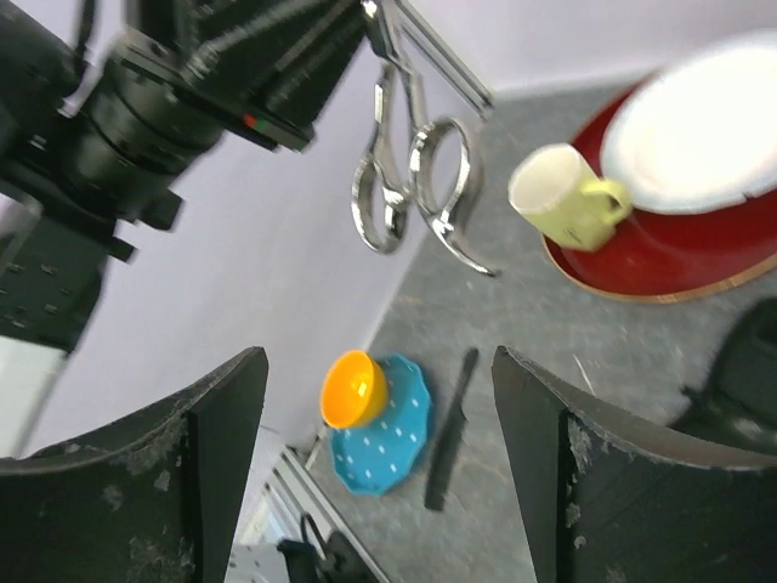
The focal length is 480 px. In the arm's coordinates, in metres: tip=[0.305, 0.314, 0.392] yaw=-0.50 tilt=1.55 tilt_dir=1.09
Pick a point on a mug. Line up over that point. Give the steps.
Mug: at (568, 194)
Going straight down, the gripper lands at: (727, 537)
Offset right in the image ≈ 0.010 m (measured parallel to the ground, though from here the point appears left of the landing spot)
Offset up in the image ≈ 0.291 m
Image right, in the arm's axes = (cos(yaw), sin(yaw)) = (cos(-0.50), sin(-0.50)) = (0.878, -0.479)
Image up, in the arm's axes = (-sin(yaw), cos(yaw)) = (0.479, 0.878)
Move = offset right × image right + offset up × image up = 0.010 × (0.878, -0.479) + 0.291 × (0.479, 0.878) = (0.148, 0.251) m
Target = tip + move = (0.305, 0.314) + (0.148, 0.251) = (0.453, 0.565) m
Distance to move = √(0.148² + 0.251²) = 0.291 m
Lined up to begin with (within 0.02 m)? 0.291 ≥ 0.02, so no
